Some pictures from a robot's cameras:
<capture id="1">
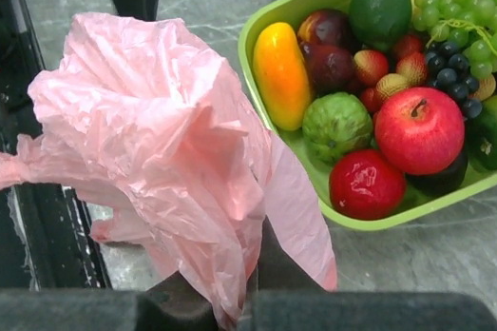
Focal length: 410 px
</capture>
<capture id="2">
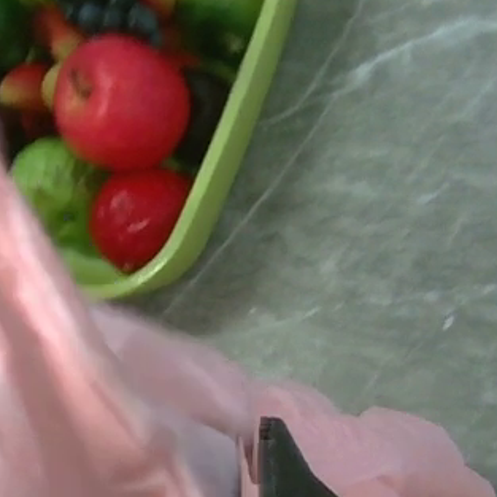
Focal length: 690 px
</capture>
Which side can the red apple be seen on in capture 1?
right
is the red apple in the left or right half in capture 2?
left
